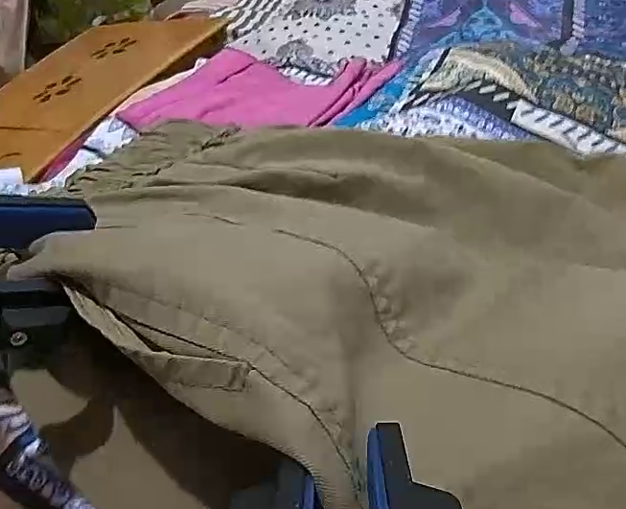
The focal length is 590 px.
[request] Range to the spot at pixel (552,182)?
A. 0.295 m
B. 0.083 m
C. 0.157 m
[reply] A.
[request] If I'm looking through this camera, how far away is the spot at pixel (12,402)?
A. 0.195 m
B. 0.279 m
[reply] A.
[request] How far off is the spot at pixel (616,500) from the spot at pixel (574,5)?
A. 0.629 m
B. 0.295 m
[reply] A.
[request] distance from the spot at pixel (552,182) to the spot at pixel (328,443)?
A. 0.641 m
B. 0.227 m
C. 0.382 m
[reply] B.
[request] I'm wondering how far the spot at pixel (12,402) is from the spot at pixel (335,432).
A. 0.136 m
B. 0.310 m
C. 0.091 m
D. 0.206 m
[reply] A.
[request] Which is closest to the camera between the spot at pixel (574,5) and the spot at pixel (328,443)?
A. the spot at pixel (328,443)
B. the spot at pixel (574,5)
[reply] A.
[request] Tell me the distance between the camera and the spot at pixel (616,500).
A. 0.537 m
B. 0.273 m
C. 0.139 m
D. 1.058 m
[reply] C.
